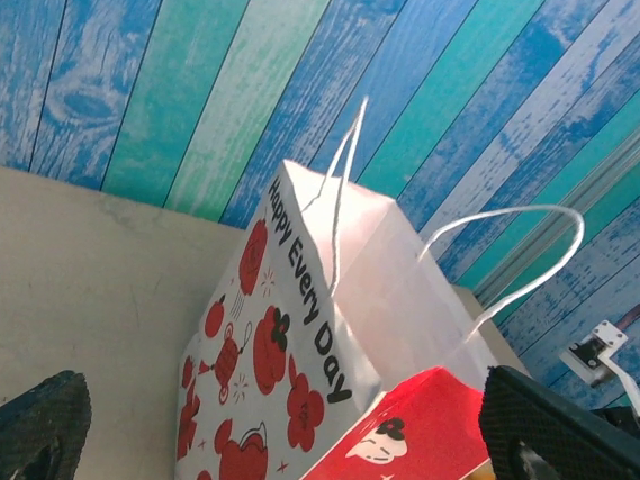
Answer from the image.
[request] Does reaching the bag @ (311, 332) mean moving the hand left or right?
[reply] Right
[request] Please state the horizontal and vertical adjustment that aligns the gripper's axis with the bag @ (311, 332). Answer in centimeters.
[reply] Right by 1.4 cm, down by 8.1 cm
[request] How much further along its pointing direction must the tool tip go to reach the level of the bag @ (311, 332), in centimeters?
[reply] 12.1 cm
